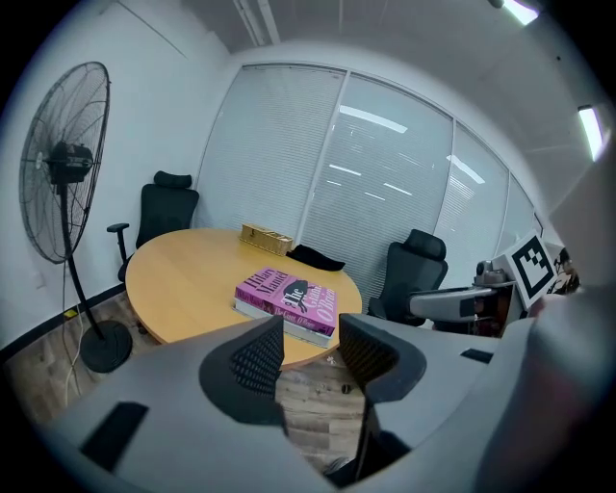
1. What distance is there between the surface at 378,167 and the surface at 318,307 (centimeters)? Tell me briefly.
Roughly 109.4 centimeters in a straight line.
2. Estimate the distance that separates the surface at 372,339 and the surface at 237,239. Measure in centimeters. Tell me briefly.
Close to 87.8 centimeters.
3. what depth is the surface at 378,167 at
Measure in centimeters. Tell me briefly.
Maybe 95.5 centimeters.
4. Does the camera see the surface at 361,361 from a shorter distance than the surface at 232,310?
Yes
